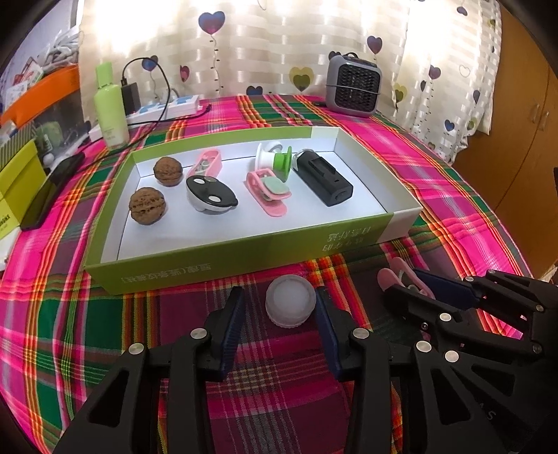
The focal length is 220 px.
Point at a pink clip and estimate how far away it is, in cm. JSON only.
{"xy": [269, 192], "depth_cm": 16.0}
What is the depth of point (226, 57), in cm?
36.7
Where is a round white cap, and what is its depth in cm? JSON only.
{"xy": [290, 306], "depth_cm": 11.3}
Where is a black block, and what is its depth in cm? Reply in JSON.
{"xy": [324, 176], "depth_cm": 17.9}
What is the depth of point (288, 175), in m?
0.194
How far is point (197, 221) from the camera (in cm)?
16.2
